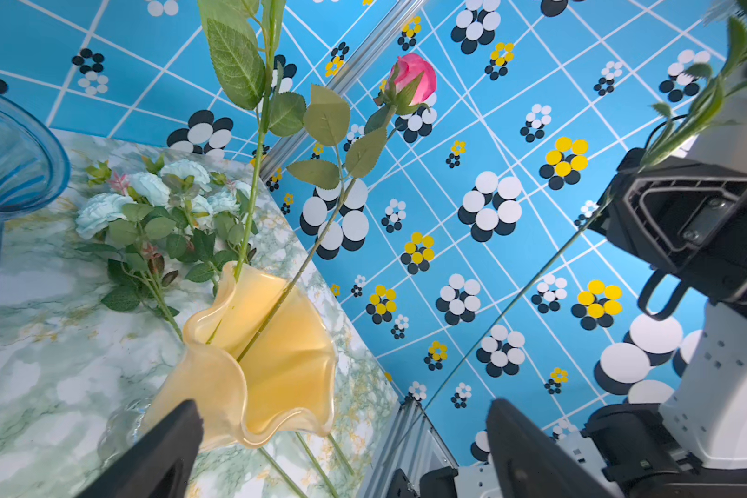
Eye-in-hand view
### Is the thin stem located at x=269, y=458 to your left, gripper-wise? (yes/no)
Yes

### Is the small bloom located at x=102, y=210 positioned less than 100 centimetres from the arm's fingertips? (yes/no)
Yes

### left or right of the gripper, the yellow vase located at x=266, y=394?
Left

